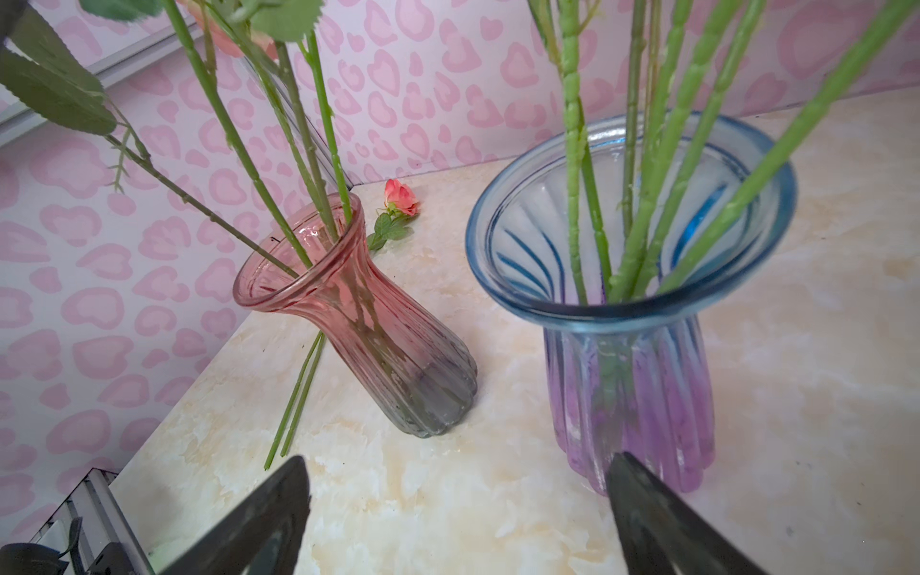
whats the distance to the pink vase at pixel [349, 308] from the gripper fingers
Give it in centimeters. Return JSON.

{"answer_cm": 14.9}

